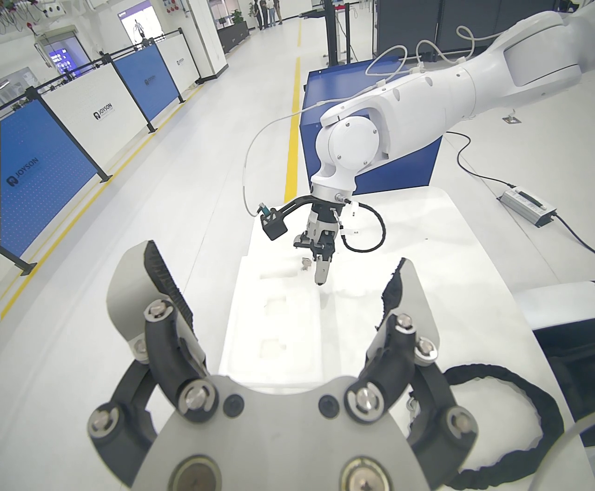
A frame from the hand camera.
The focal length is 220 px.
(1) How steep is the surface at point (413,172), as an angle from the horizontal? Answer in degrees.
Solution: 90°.
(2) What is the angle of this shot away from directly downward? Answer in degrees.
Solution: 42°.
